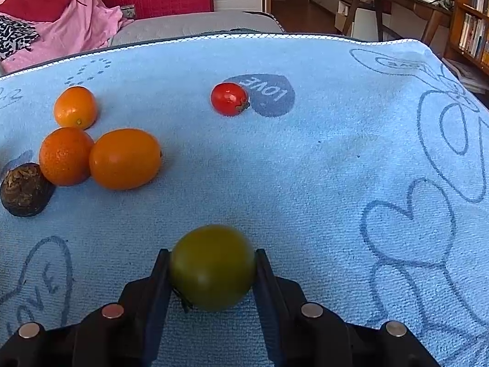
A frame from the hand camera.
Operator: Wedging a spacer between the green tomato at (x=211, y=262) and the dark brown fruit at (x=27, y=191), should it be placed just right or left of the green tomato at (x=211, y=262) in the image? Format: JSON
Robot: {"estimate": "left"}
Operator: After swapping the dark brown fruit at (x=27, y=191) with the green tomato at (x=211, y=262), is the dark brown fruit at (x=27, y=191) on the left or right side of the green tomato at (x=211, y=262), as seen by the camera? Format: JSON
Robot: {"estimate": "right"}
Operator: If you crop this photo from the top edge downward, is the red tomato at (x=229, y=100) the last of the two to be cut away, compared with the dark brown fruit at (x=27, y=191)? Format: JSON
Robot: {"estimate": "no"}
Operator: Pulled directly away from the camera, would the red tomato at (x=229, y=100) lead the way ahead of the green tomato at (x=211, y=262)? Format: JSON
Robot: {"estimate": "yes"}
